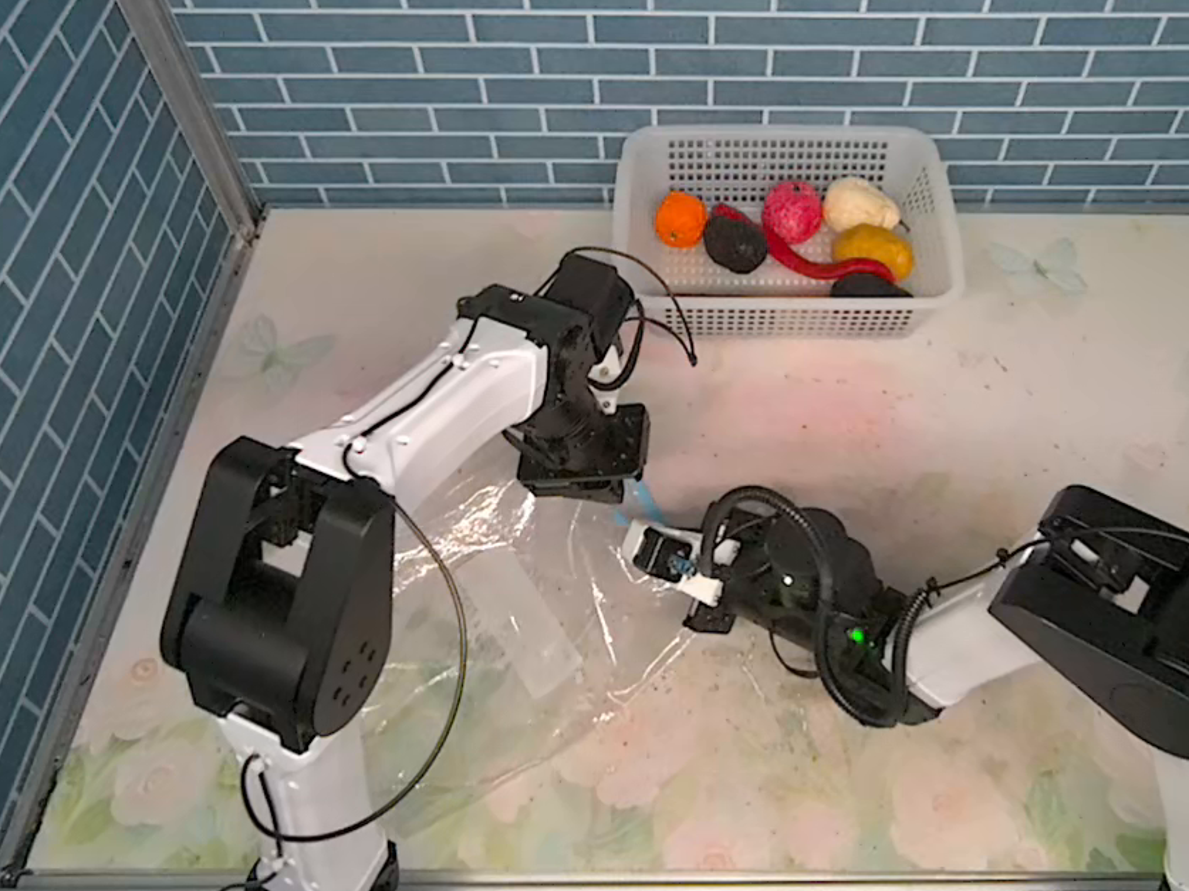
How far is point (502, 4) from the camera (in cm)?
106.5
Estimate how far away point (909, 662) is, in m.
0.689
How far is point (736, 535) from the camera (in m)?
0.835
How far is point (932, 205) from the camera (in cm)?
112.1
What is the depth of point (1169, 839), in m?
0.629
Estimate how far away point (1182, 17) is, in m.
1.069
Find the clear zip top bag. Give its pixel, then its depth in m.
(531, 618), 0.910 m
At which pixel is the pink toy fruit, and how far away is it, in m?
(793, 209), 1.158 m
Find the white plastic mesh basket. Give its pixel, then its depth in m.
(679, 290), 1.163 m
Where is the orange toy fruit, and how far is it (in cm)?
(679, 219), 116.0 cm
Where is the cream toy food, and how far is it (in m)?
(850, 202), 1.163 m
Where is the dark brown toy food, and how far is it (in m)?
(736, 243), 1.136 m
